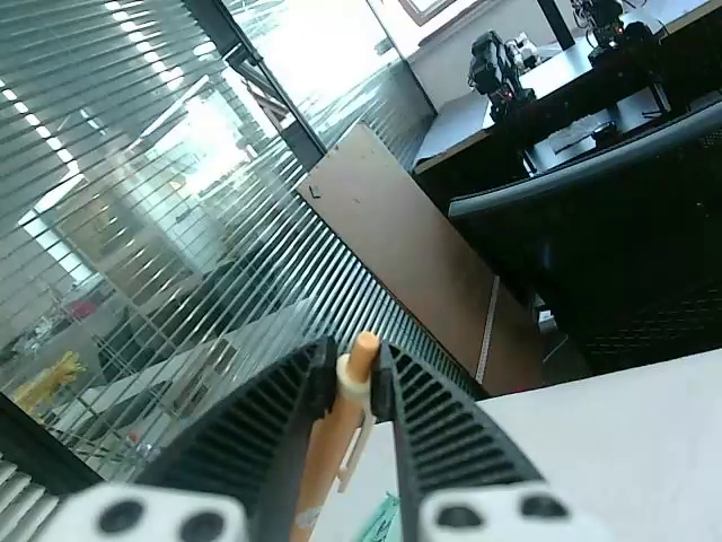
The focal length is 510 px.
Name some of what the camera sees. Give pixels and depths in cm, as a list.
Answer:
- yellow pen (352, 395): 12.9 cm

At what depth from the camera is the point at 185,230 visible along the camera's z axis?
1.01 meters

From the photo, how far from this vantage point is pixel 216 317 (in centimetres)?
98.7

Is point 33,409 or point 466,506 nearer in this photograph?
point 466,506

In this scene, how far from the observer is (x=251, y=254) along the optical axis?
1104 millimetres

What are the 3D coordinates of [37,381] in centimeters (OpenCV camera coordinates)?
(-48.4, 15.9, 74.0)

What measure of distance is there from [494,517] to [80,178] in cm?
98.5

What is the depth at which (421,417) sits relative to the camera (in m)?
0.10

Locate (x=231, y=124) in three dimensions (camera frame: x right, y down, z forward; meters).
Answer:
(-0.328, -0.343, 1.196)

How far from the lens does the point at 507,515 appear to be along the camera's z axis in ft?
0.24

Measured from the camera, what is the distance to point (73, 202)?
86.6 cm

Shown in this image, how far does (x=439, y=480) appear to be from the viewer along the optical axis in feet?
0.28

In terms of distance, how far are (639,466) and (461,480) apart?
43.3 centimetres

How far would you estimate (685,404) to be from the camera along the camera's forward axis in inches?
17.90

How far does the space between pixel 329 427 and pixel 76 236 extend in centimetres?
86.7

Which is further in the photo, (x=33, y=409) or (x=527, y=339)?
(x=527, y=339)

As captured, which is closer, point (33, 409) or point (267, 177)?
point (33, 409)
